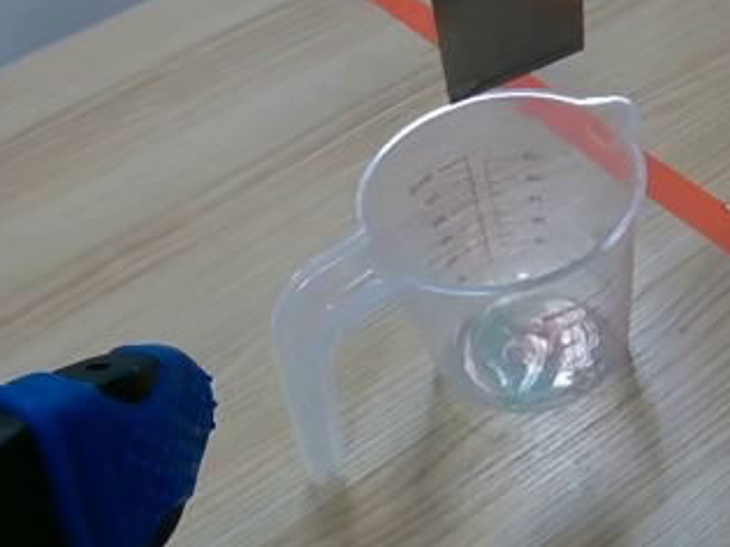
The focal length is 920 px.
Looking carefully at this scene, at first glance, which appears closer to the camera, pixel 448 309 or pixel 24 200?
pixel 448 309

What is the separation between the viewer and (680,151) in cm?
40.8

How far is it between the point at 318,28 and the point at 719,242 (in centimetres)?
28.4

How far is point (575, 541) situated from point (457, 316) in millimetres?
87

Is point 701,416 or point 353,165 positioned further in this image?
point 353,165

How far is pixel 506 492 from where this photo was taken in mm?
311

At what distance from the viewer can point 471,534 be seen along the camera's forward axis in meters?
0.303

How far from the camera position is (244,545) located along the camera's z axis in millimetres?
323

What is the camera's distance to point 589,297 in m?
0.279

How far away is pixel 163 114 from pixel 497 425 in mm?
285

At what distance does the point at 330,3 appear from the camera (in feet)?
1.860

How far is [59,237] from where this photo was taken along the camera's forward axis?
0.468 m

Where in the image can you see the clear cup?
(506, 249)

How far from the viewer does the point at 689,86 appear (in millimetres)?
438

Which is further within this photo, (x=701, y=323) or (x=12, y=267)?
(x=12, y=267)

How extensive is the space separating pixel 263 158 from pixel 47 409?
0.393 m

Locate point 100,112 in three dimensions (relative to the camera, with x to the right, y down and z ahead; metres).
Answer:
(-0.144, -0.088, 0.538)

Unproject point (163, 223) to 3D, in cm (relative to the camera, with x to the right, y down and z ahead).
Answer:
(-9.4, -2.3, 45.7)
